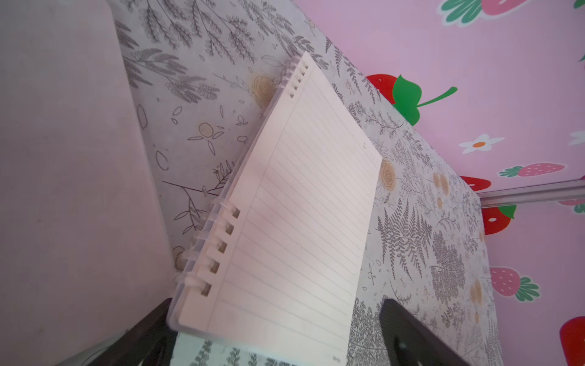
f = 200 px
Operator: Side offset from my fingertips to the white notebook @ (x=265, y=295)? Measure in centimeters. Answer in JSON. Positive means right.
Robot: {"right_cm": -1.2}
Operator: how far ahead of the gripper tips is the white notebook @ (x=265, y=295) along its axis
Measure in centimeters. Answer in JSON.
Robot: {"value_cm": 2.0}
